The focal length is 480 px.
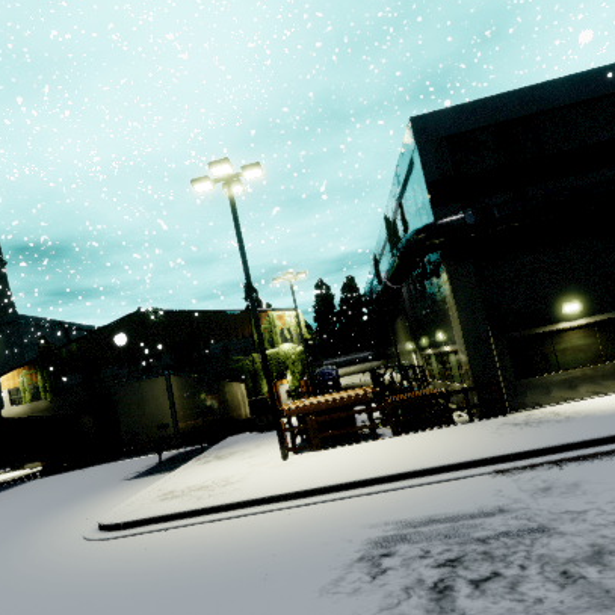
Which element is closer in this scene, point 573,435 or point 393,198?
point 573,435

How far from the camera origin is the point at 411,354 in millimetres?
31769

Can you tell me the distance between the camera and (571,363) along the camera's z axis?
1720cm

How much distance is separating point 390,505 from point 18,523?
12.8 metres

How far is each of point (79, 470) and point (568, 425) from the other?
91.8 feet

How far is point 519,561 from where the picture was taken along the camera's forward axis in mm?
6115

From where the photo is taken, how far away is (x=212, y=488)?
43.2ft

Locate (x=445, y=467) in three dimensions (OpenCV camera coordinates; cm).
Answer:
(307, 367, 1082)

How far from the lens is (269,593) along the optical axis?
6.43 m

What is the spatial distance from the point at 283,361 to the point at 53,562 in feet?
83.6

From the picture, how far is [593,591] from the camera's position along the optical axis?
513 centimetres

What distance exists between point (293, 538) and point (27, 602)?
4.76 metres

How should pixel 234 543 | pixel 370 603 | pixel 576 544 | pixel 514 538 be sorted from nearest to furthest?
pixel 370 603, pixel 576 544, pixel 514 538, pixel 234 543

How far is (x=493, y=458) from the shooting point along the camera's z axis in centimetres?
1078

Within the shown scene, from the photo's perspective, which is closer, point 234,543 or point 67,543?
point 234,543

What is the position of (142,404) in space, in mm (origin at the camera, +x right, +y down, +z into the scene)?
(-7107, 4244, 20085)

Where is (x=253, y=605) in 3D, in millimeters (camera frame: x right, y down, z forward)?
(-741, 4041, 6172)

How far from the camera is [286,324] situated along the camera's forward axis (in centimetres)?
3541

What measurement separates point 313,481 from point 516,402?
29.3ft

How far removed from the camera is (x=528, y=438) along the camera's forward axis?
11865mm

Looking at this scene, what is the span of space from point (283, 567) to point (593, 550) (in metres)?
4.27

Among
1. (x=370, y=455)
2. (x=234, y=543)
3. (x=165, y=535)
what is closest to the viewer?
(x=234, y=543)

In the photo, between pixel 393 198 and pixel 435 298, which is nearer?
pixel 435 298
